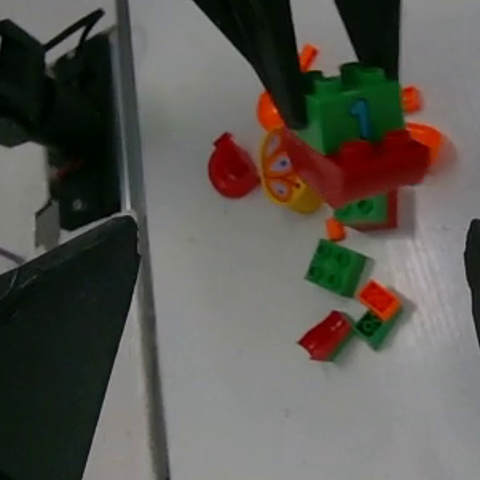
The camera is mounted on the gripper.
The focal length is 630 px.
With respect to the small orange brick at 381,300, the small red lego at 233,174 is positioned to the left in the frame.
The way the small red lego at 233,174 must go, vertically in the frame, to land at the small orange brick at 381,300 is down.
